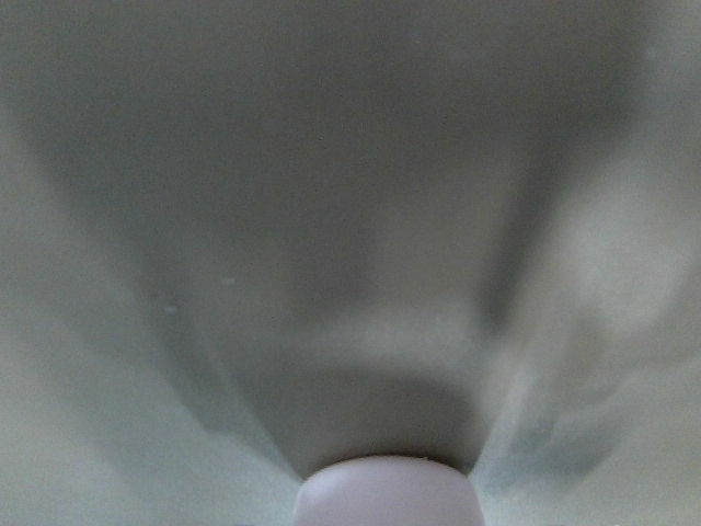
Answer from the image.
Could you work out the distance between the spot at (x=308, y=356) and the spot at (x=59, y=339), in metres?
Roughly 0.054 m.
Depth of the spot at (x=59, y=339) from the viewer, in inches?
Roughly 4.3 in.
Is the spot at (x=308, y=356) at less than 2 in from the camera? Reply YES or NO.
NO.
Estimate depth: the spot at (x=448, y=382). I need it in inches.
Roughly 4.9 in.
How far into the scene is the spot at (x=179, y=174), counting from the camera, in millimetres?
Roughly 77 mm.
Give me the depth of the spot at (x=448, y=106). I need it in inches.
Roughly 2.7 in.
